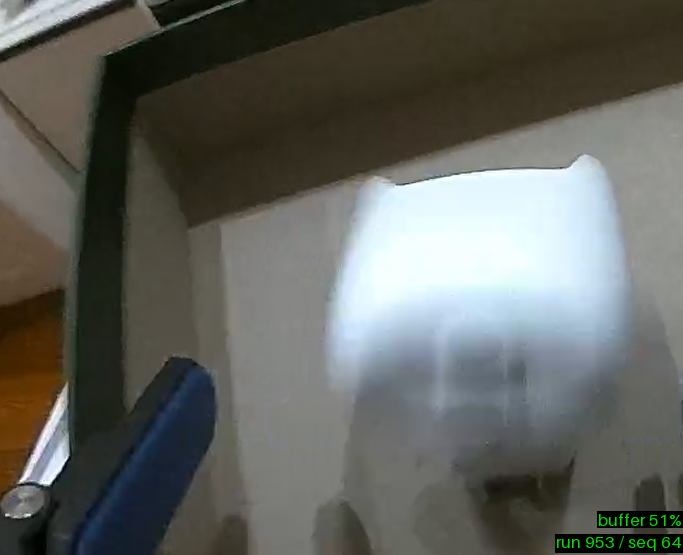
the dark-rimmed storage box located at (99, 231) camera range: 0.148 m.
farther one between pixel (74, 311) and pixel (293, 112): Pixel (293, 112).
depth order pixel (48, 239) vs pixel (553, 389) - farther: Pixel (48, 239).
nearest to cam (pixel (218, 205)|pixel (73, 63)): Pixel (218, 205).
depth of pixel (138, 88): 0.169 m.
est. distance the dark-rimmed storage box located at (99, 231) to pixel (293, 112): 0.066 m.
